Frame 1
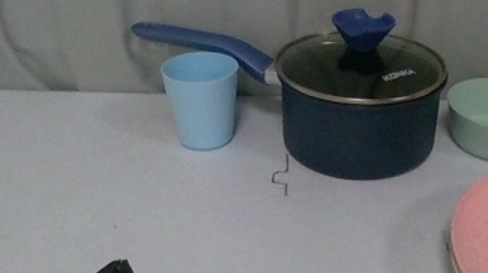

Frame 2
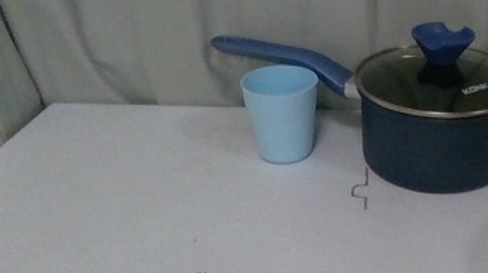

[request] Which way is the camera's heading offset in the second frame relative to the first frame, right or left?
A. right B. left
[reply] B
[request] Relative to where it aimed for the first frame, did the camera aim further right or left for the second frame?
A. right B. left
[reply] B
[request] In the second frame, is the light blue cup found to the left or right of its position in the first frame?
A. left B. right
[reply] B
